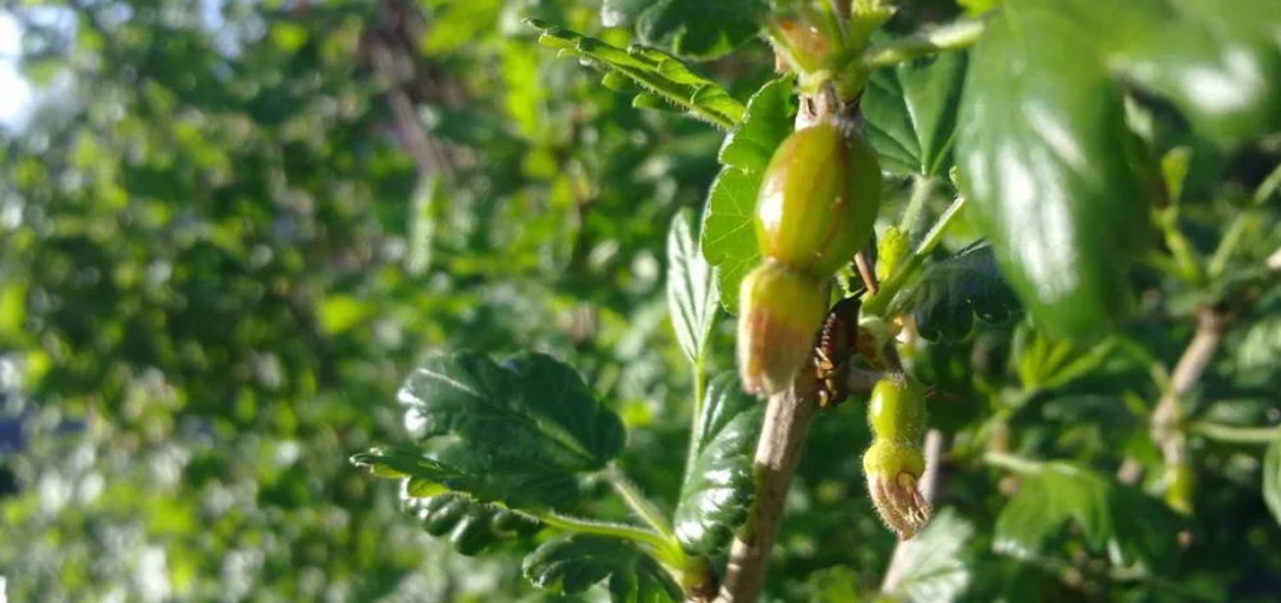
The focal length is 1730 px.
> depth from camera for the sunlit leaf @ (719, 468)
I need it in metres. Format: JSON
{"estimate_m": 0.118}
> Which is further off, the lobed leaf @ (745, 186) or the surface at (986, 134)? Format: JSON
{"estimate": "lobed leaf @ (745, 186)"}
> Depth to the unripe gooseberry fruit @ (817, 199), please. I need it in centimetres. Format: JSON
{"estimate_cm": 9.5}
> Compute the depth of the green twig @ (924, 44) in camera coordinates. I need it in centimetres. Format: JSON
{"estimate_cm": 9.3}
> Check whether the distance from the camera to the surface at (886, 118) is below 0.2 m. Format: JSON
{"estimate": true}
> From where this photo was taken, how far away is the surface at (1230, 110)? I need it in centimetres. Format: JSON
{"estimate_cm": 7.8}
